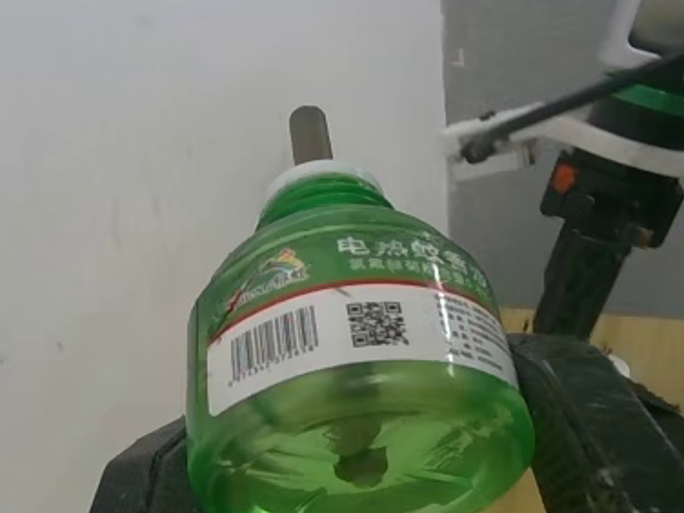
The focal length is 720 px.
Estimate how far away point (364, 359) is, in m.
0.076
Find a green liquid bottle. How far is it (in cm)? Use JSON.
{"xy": [359, 415], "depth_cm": 7.8}
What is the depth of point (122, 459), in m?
0.086
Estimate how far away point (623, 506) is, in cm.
6.3
